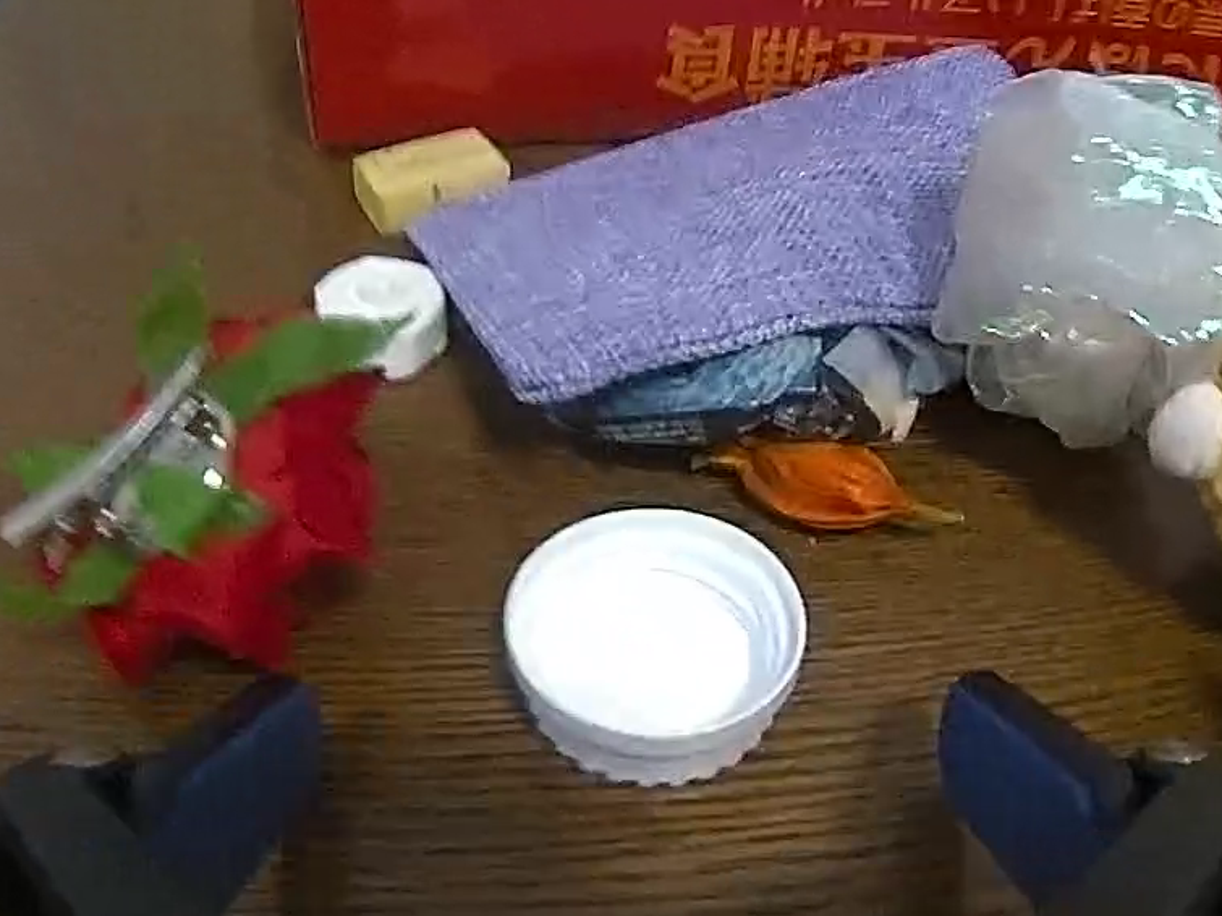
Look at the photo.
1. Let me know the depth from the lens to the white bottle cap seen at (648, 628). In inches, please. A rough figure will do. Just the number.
6
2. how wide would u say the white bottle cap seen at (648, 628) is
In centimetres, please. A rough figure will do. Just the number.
4
